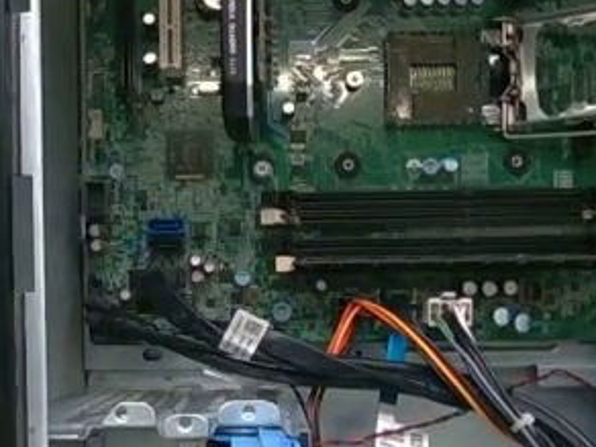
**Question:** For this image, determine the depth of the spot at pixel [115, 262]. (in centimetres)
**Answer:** The spot at pixel [115, 262] sits about 36.3 cm away.

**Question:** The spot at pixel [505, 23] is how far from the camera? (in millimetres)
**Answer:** It's roughly 380 mm from the lens.

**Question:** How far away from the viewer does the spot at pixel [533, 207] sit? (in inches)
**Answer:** Roughly 14.6 in from the viewpoint.

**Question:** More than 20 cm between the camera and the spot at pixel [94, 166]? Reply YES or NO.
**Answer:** YES

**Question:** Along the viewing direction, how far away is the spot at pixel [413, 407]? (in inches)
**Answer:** About 12.8 in.

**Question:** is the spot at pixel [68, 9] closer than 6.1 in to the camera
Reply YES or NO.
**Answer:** NO

